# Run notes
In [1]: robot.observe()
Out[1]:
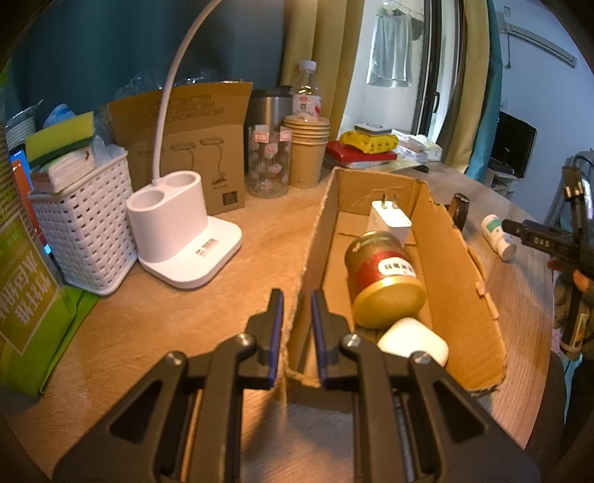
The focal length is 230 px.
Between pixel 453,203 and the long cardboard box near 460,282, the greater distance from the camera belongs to pixel 453,203.
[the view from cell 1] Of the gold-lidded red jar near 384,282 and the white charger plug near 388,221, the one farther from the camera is the white charger plug.
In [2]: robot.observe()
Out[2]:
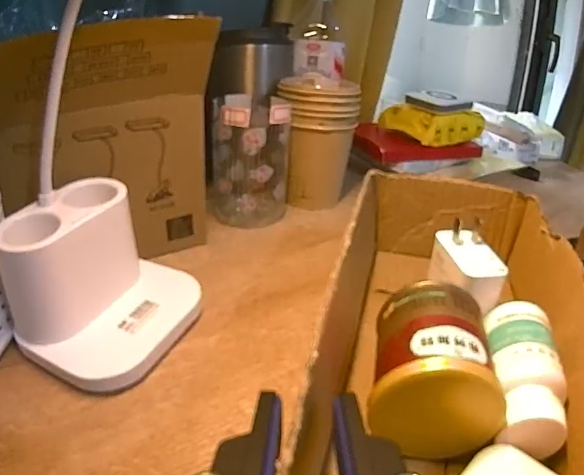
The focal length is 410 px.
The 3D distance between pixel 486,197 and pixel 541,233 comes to 5.4 centimetres.
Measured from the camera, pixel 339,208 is 38.7 centimetres away.
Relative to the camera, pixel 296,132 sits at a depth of 34.6 centimetres.
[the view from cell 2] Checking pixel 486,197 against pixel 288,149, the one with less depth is pixel 486,197.
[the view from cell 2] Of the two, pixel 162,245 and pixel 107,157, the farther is pixel 162,245.
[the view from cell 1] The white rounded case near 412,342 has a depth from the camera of 12.8 centimetres.
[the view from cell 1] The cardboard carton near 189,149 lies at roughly 22.8 centimetres from the camera.
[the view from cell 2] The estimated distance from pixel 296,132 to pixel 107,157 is 16.1 centimetres.
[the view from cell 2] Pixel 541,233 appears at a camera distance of 23.3 centimetres.
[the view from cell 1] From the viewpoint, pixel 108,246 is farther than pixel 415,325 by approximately 2.1 centimetres.
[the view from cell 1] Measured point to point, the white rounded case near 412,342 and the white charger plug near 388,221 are 10.9 centimetres apart.
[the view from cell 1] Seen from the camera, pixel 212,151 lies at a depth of 24.6 centimetres.
